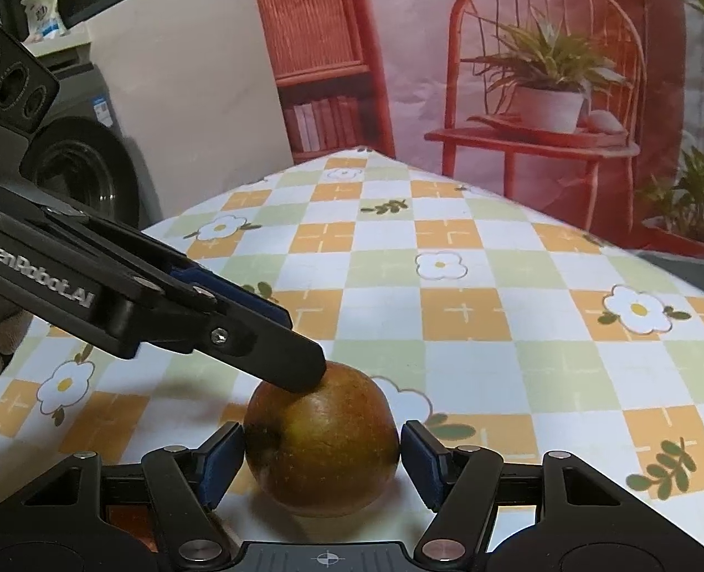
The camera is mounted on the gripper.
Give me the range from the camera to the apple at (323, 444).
about 11.8 cm
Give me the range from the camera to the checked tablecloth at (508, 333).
about 24.3 cm
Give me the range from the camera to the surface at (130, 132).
about 113.1 cm
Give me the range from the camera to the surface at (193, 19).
about 92.5 cm
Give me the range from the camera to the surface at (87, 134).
about 94.5 cm
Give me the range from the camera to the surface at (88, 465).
about 7.1 cm
